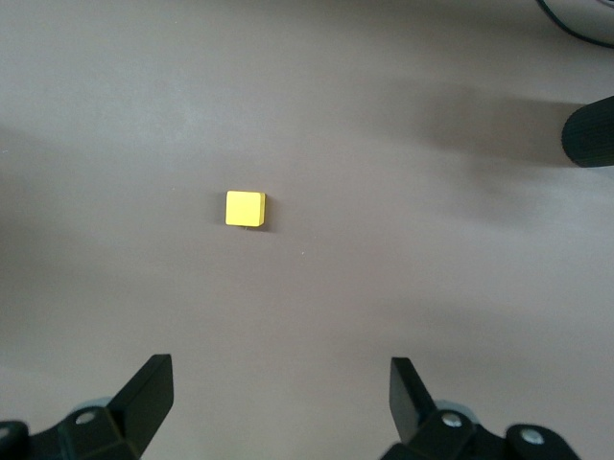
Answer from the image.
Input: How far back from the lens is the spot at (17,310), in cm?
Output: 61.8 cm
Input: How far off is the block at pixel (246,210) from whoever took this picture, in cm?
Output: 54.6 cm
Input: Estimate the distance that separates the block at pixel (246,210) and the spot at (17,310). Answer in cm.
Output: 43.6 cm
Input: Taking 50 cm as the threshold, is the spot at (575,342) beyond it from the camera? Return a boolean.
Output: true
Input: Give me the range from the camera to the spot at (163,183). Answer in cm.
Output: 59.2 cm
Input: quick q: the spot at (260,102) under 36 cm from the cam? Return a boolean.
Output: false
